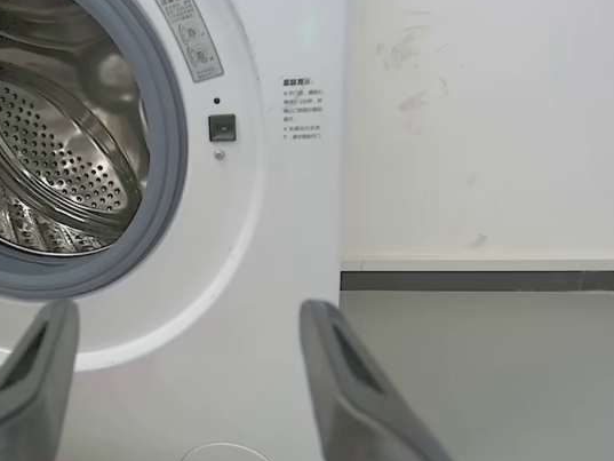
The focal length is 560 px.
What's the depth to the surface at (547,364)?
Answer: 39.0 inches.
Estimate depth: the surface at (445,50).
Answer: 40.7 inches.
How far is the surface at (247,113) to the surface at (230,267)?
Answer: 5.3 inches.
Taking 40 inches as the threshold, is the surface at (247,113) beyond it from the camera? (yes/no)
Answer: No.
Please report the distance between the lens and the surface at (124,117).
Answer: 33.1 inches.
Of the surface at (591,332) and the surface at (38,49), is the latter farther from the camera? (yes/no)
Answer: No.
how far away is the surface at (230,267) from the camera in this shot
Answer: 20.1 inches.
